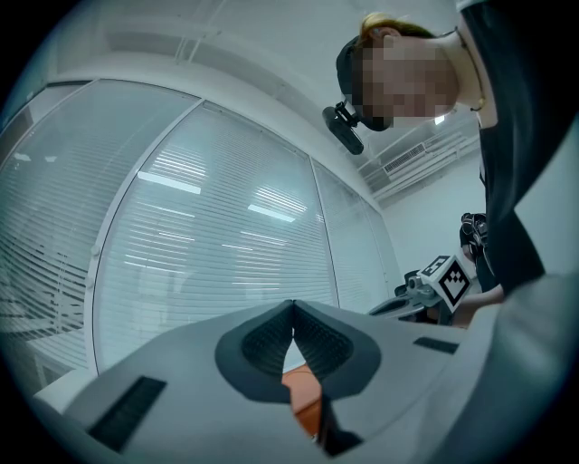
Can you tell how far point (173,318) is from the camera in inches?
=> 11.7 in.
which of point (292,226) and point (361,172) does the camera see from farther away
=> Point (361,172).
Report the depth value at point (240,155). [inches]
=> 28.9 in.
